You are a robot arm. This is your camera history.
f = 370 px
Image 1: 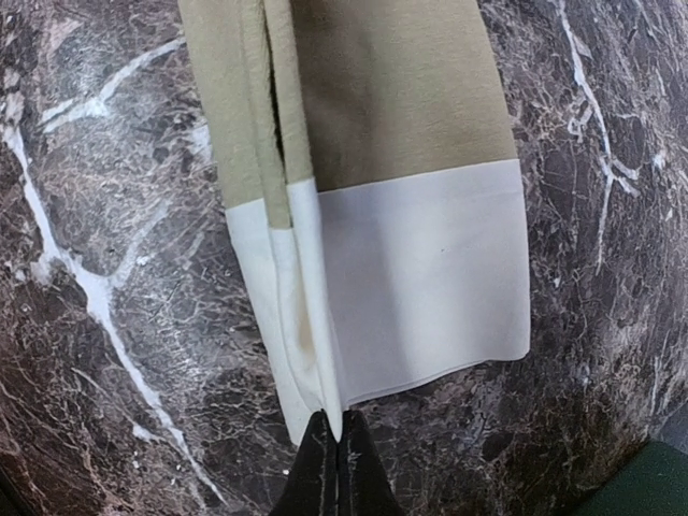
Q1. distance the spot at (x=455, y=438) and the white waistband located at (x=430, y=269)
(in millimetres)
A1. 77

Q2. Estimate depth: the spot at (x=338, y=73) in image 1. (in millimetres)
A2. 110

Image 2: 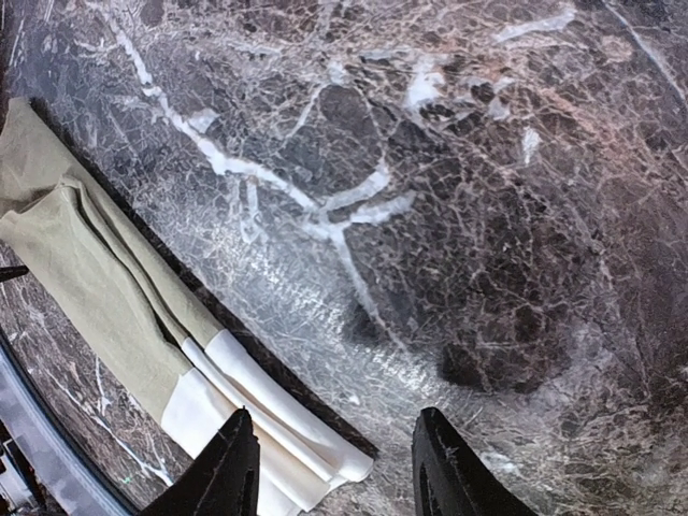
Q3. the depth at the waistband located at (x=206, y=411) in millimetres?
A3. 138

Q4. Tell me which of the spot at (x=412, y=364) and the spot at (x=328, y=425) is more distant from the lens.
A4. spot at (x=328, y=425)

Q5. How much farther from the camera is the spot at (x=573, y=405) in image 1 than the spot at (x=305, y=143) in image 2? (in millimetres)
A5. 44

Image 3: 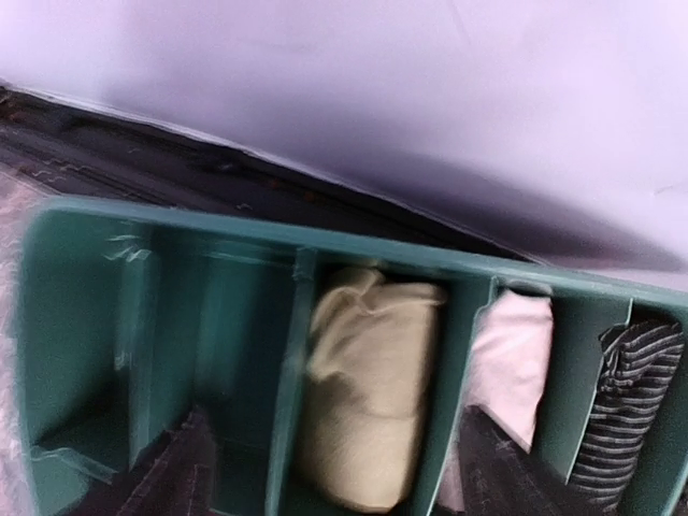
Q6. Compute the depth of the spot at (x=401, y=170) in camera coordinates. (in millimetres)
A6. 165

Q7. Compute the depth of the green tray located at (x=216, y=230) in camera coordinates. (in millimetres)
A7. 103

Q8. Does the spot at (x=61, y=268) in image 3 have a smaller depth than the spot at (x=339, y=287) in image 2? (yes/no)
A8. No.

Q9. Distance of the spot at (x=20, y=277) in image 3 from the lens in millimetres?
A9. 113

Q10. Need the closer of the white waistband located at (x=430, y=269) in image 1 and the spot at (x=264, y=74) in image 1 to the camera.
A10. spot at (x=264, y=74) in image 1

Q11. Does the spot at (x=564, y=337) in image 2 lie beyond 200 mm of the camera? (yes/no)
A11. No.

